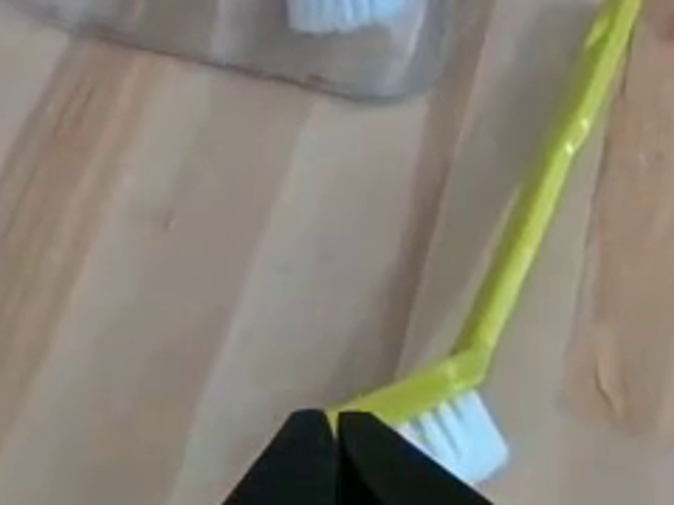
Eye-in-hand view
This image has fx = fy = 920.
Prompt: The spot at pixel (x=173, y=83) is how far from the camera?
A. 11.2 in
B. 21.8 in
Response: A

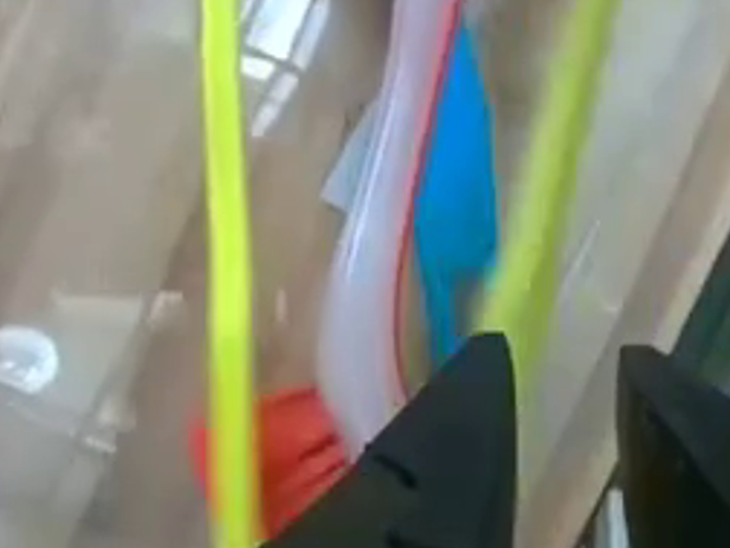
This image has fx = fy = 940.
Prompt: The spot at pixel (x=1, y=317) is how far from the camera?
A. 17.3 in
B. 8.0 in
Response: B

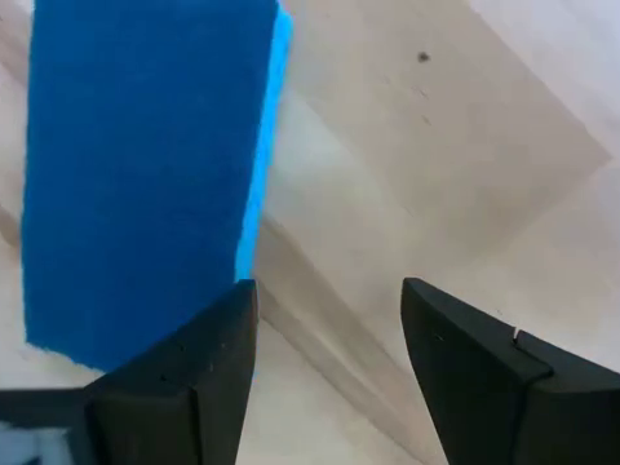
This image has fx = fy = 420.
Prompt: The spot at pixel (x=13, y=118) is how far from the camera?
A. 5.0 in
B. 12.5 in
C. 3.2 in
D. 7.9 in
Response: A

